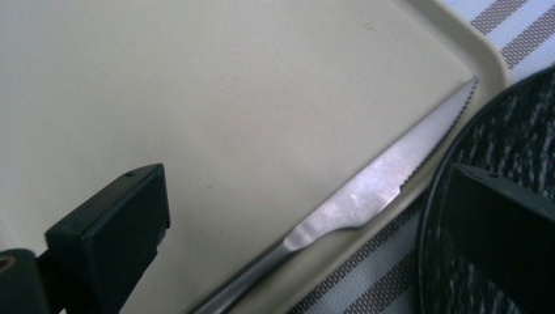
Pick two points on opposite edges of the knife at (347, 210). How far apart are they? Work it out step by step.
True size ≈ 2.0 cm
Edges: (334, 195), (360, 226)
Apparent size = sqrt((360 - 334)^2 + (226 - 195)^2) = 40 px
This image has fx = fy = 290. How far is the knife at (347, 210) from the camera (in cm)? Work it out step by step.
Depth = focal length * true size / apparent size = 290 * 2.0 / 40 = 14.5 cm
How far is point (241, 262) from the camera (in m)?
0.144
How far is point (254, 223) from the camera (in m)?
0.147
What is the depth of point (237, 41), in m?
0.168
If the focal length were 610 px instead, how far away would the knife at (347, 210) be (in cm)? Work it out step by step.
Depth = focal length * true size / apparent size = 610 * 2.0 / 40 = 30.5 cm
